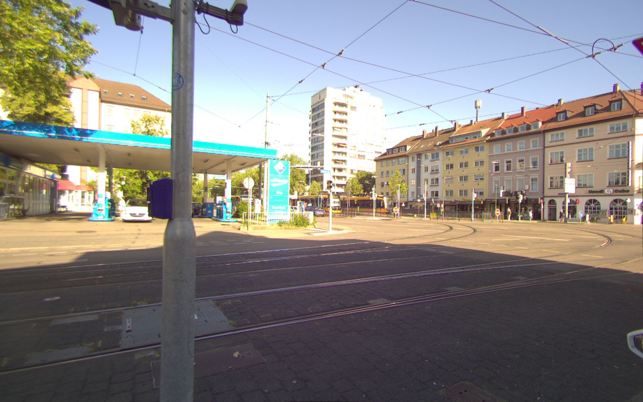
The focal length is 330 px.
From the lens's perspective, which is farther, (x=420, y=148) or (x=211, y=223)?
(x=420, y=148)

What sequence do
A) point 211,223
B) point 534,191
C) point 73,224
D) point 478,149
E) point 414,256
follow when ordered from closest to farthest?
point 414,256
point 73,224
point 211,223
point 534,191
point 478,149

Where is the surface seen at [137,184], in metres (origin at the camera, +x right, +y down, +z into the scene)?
(-27.79, -2.68, 49.16)

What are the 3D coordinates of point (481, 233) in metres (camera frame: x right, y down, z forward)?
(7.67, 1.42, 16.04)

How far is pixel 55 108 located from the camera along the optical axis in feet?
143

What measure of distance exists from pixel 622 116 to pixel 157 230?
195 feet

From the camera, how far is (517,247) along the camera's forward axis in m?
11.1

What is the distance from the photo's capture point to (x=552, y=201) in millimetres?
53714

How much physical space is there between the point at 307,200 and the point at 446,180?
32470 millimetres

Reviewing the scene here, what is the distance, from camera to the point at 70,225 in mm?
16045

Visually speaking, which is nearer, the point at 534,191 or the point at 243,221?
the point at 243,221

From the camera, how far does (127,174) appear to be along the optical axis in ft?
146

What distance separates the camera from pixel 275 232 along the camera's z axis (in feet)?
53.4

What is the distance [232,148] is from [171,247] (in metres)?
13.3

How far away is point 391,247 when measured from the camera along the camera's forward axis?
10489mm

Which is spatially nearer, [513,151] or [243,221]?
[243,221]

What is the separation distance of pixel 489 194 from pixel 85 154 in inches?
2455

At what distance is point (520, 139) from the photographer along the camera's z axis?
58183mm

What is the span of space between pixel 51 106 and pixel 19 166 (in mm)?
24994

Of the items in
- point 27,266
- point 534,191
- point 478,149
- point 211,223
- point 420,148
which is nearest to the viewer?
point 27,266

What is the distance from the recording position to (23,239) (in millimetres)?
12042

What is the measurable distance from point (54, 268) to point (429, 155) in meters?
76.1

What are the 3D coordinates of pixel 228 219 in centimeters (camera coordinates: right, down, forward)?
(-718, 118, 2472)
